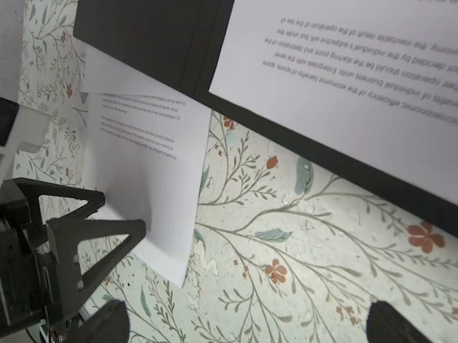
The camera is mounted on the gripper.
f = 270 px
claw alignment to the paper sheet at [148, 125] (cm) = left by 9.3, up by 0.2
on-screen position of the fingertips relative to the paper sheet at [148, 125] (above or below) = below
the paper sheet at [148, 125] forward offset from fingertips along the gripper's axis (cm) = 18.4
